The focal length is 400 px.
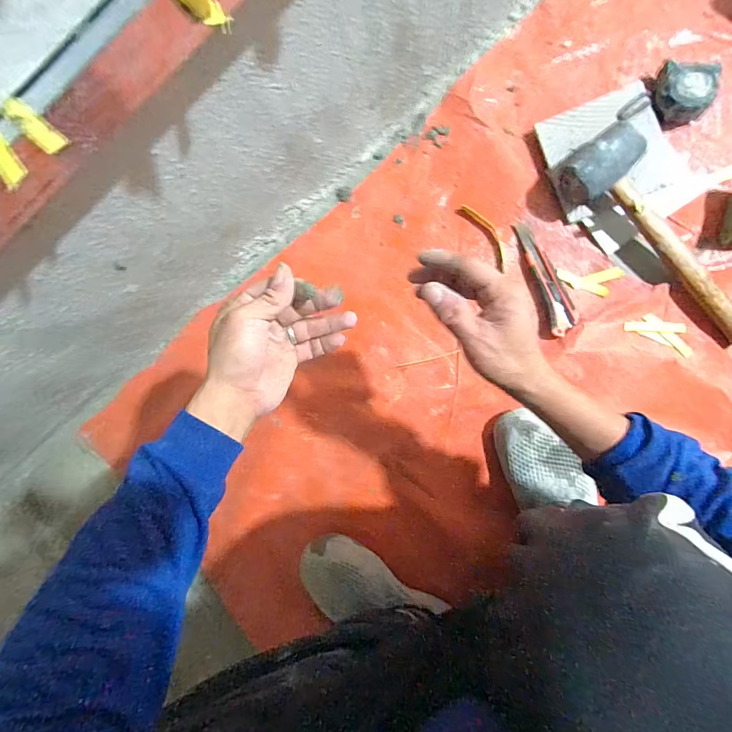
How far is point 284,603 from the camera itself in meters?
0.648

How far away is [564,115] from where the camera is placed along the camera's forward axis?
520mm

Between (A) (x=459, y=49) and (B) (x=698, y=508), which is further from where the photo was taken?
(A) (x=459, y=49)

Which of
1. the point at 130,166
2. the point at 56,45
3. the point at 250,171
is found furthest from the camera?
the point at 250,171

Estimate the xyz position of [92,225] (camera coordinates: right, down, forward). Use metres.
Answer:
(-0.261, -0.136, 0.405)

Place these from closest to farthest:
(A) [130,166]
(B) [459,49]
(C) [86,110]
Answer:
(C) [86,110], (A) [130,166], (B) [459,49]

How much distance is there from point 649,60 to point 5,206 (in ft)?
2.463

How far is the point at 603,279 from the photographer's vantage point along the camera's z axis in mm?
523

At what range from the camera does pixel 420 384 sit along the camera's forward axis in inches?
23.08

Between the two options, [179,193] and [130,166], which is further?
[179,193]

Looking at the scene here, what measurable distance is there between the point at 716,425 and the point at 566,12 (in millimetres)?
614

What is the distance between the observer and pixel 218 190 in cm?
47.1

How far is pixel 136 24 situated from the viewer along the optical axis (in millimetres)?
251

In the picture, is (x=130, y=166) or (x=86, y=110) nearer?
(x=86, y=110)

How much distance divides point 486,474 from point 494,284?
1.176 ft

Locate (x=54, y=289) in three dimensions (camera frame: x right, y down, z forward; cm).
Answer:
(-32.2, -8.0, 44.2)

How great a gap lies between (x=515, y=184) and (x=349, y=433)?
44.4 centimetres

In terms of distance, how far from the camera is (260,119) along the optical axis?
0.431 meters

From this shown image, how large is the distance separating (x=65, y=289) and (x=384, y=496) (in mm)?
487

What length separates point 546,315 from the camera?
21.17 inches

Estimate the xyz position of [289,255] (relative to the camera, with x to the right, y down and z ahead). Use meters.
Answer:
(-0.115, -0.171, 0.626)

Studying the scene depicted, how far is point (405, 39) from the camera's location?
46.3 centimetres

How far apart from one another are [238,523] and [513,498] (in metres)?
0.430
